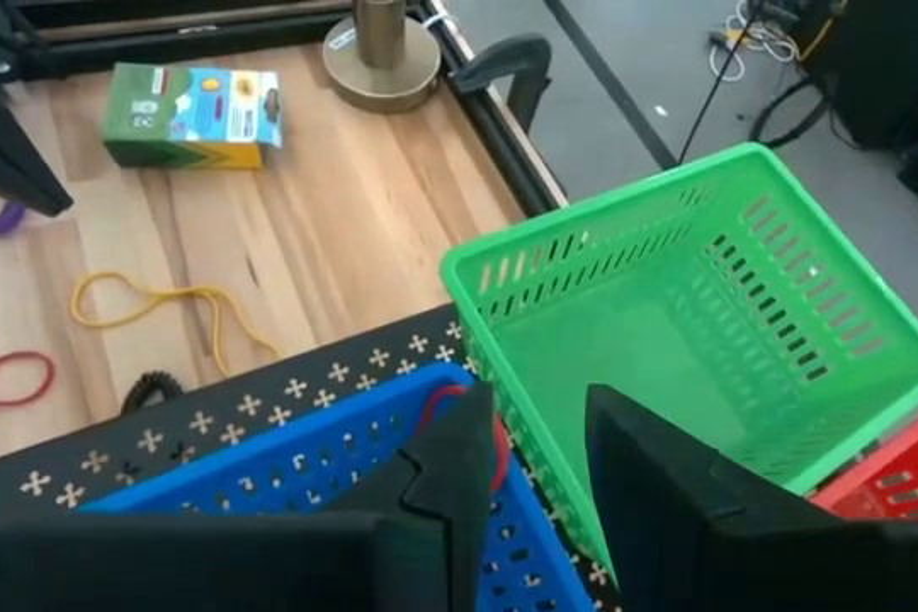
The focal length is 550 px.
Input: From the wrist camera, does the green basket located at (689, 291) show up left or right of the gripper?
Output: right
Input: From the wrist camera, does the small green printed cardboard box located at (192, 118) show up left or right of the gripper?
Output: left
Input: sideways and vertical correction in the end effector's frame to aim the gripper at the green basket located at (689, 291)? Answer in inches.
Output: right: 3.1 inches, down: 1.0 inches
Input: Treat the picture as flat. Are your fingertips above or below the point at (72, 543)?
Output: above
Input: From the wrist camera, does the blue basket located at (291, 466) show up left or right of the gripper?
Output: left
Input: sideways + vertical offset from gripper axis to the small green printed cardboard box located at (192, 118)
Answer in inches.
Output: left: 8.7 inches, up: 1.8 inches
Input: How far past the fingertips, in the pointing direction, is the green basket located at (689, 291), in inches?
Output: 5.8 inches
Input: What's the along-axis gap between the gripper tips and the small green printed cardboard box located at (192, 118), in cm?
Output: 30.6 centimetres
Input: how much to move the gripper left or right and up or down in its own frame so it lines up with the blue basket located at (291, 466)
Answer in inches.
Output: left: 2.6 inches, down: 1.4 inches
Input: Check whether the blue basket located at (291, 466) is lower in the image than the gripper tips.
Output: yes
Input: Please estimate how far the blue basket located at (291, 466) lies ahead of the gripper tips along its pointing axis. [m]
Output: 0.027 metres
